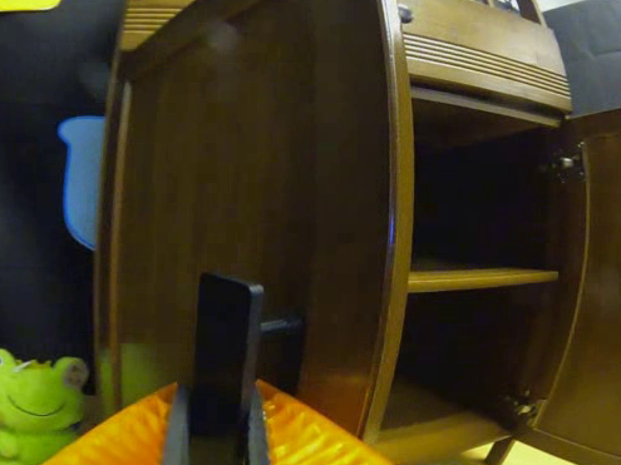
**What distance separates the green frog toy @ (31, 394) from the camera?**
About 38.2 cm.

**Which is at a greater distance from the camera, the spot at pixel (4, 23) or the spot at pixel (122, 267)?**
The spot at pixel (4, 23).

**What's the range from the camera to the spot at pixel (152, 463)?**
About 8.2 cm.

